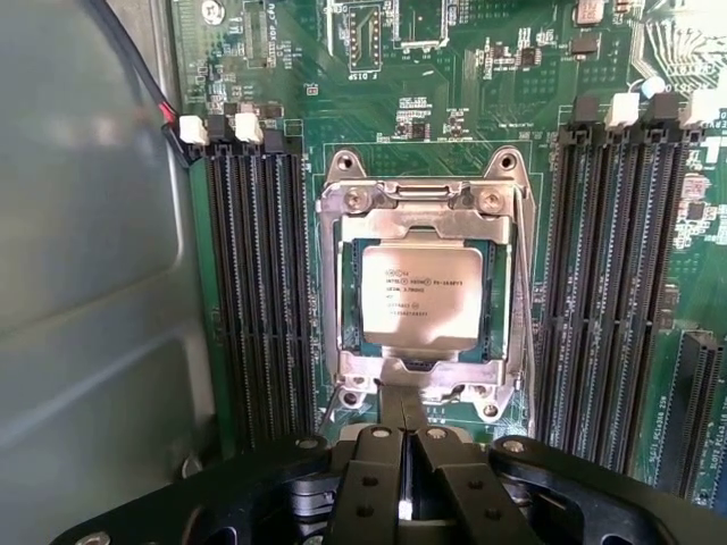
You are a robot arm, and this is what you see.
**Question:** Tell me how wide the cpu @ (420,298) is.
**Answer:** 1.7 inches

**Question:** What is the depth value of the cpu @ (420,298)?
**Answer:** 6.3 inches

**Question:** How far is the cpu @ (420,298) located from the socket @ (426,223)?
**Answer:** 1.1 inches

